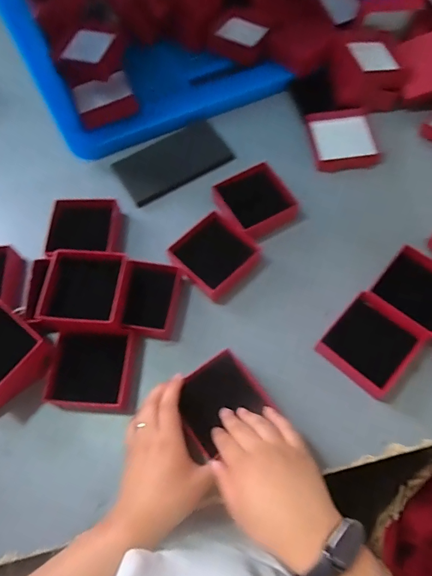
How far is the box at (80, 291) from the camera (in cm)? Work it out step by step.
Edges: (35, 318), (126, 257)
Physical size ≈ 12.7 cm
Apparent size = √((126 − 35)² + (318 − 257)²) = 110 px
Focal length ≈ 400 px
Distance from the camera = focal length × physical size / apparent size = 400 × 12.7 / 110 = 46.2 cm
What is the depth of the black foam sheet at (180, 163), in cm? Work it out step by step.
Edges: (125, 188), (222, 139)
Physical size ≈ 16.0 cm
Apparent size = √((222 − 125)² + (188 − 139)²) = 109 px
Distance from the camera = focal length × physical size / apparent size = 400 × 16.0 / 109 = 58.7 cm
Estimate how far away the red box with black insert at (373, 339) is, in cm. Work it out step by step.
Edges: (338, 317), (407, 370)
Physical size ≈ 9.9 cm
Apparent size = √((407 − 338)² + (370 − 317)²) = 87 px
Distance from the camera = focal length × physical size / apparent size = 400 × 9.9 / 87 = 45.5 cm
